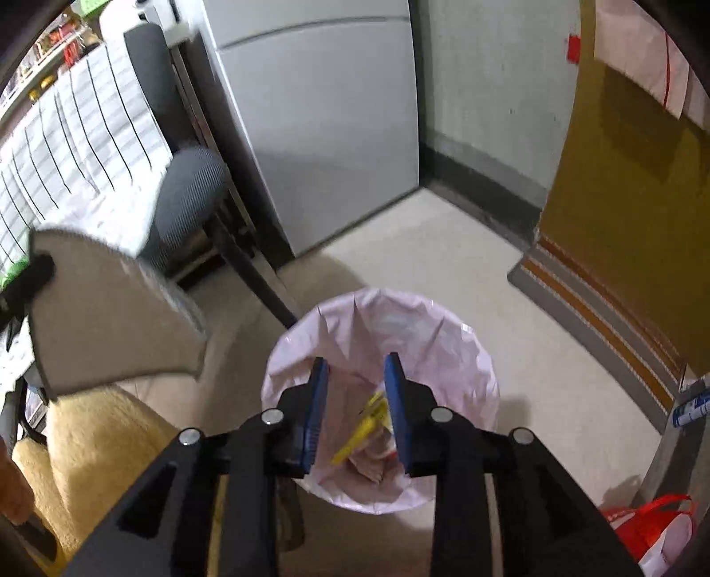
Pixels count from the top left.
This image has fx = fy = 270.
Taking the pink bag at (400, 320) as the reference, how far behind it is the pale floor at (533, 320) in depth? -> about 20.8 cm
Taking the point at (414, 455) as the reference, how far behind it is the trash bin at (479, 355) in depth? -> about 22.0 cm
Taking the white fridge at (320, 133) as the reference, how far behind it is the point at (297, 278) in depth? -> about 20.8 cm
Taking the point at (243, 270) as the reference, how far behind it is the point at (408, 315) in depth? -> about 9.8 cm
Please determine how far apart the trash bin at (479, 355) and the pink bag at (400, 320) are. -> about 12.5 cm
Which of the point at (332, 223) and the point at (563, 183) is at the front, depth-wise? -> the point at (563, 183)
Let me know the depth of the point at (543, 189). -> about 57.3 cm
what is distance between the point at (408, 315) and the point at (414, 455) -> about 30.1 cm
